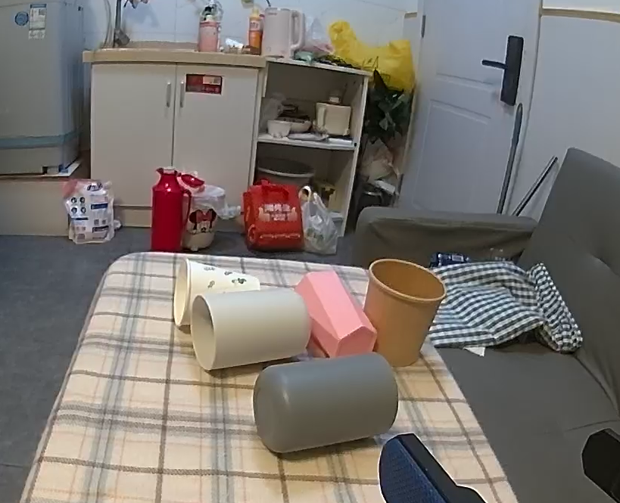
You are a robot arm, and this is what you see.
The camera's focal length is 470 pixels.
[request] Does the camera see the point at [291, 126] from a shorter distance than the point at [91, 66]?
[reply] no
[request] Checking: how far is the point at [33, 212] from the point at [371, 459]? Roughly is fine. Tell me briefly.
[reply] Just about 1.9 m.
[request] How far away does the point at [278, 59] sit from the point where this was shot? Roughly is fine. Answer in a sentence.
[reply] I'd say 1.9 m.
